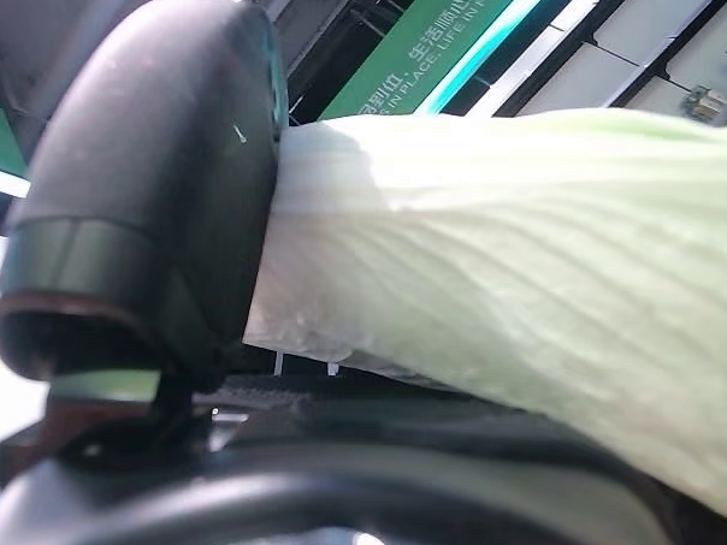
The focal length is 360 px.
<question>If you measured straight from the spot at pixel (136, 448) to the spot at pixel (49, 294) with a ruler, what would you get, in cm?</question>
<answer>2.4 centimetres</answer>
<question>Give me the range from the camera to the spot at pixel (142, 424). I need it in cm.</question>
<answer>4.7 centimetres</answer>
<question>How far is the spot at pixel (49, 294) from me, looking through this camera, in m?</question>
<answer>0.042 metres</answer>
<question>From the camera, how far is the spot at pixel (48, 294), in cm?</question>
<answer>4.2 centimetres</answer>
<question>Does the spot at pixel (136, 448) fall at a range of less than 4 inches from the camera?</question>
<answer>yep</answer>
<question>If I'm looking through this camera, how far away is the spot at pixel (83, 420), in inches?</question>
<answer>1.8 inches</answer>
